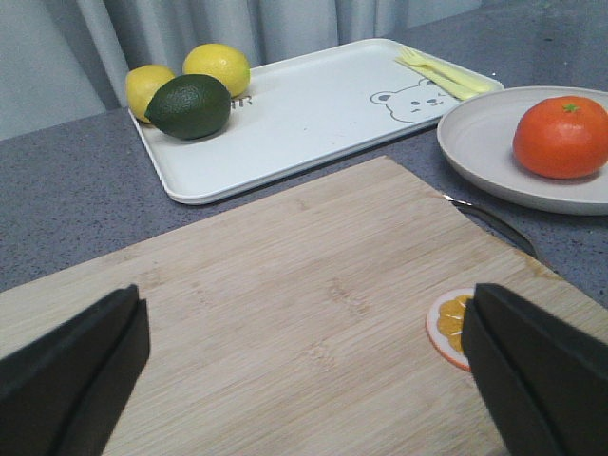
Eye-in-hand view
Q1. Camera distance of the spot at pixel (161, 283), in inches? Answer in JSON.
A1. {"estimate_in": 12.2}

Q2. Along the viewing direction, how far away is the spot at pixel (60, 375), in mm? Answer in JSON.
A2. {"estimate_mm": 80}

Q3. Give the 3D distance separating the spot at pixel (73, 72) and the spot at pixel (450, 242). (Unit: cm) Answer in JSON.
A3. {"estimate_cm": 46.6}

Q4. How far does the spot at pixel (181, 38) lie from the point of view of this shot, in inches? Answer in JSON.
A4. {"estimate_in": 24.3}

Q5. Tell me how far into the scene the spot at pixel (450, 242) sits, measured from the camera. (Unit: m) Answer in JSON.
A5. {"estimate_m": 0.318}

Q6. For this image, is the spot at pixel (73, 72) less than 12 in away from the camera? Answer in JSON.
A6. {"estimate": false}

